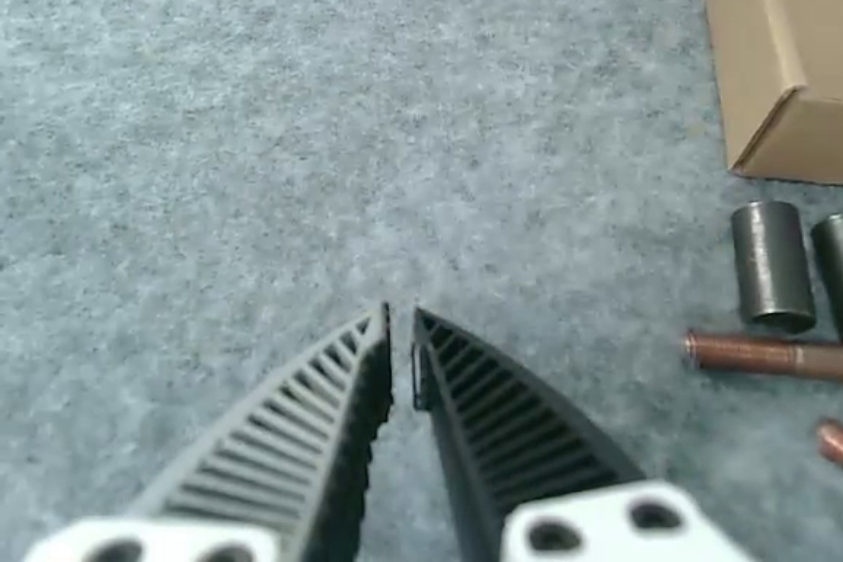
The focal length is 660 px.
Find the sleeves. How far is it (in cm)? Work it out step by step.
Position in the image: (772, 265)
Edge pixels: (766, 202), (778, 328)
Apparent span = √((778 − 766)² + (328 − 202)²) = 127 px
Actual span ≈ 3.4 cm
Distance = focal length × actual span ÷ apparent span = 660 × 3.4 ÷ 127 = 17.7 cm
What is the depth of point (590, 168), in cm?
20.5
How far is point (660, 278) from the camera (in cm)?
18.7
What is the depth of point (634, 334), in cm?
18.0
